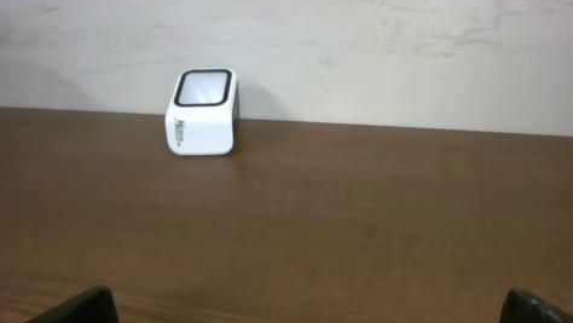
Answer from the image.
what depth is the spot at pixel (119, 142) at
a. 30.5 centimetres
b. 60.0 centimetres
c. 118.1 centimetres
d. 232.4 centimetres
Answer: b. 60.0 centimetres
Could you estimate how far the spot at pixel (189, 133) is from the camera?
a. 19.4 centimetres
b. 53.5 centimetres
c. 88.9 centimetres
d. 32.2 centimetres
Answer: b. 53.5 centimetres
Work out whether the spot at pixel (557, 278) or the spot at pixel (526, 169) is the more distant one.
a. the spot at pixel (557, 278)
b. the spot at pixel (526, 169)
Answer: b. the spot at pixel (526, 169)
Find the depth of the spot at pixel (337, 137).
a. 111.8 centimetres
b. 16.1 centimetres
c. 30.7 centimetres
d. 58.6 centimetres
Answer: d. 58.6 centimetres
